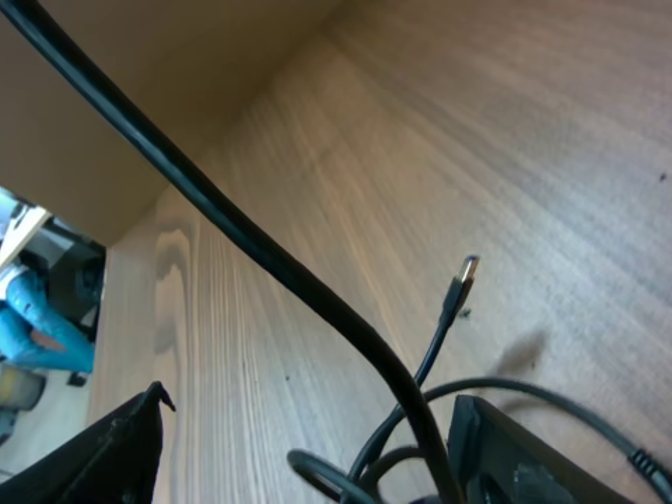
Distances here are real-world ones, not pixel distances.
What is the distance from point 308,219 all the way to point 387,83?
164mm

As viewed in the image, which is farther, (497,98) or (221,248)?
(221,248)

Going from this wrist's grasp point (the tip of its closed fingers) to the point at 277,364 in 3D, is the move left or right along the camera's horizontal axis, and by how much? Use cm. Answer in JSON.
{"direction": "left", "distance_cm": 4.4}

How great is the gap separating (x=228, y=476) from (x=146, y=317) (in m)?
0.283

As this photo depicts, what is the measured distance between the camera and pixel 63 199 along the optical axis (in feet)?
2.286

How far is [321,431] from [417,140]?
25.0 centimetres

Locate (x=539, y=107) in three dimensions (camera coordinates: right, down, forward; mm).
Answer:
(146, -105, 333)

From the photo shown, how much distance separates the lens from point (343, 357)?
33.9 centimetres

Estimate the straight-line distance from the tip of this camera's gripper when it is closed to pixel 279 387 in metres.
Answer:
0.284

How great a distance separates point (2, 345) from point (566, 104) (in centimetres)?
236.0

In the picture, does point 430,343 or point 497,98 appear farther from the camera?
point 497,98

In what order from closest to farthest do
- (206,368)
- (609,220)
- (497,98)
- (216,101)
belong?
(609,220) → (497,98) → (206,368) → (216,101)

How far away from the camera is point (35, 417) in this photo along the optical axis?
8.571 ft

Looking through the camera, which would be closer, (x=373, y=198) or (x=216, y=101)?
(x=373, y=198)

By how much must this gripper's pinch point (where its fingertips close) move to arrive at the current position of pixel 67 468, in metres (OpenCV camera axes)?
(-0.032, -0.005, -0.034)

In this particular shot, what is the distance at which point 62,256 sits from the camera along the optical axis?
7.529 feet

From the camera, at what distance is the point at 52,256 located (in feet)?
7.566

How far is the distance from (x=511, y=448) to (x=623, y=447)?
18.4 centimetres

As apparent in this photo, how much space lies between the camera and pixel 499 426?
0.079 meters

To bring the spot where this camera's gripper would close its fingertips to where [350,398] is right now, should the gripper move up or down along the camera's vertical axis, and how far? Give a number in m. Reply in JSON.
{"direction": "down", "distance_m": 0.068}

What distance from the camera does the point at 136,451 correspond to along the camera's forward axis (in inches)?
3.12

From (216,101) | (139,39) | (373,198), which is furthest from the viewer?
(216,101)

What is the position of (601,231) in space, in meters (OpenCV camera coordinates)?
(0.151, -0.012, 0.265)

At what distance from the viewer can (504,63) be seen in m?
0.376

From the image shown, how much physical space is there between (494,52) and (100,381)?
0.584m

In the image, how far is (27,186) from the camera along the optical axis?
667 mm

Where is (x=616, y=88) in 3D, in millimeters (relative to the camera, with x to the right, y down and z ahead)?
(181, -106, 301)
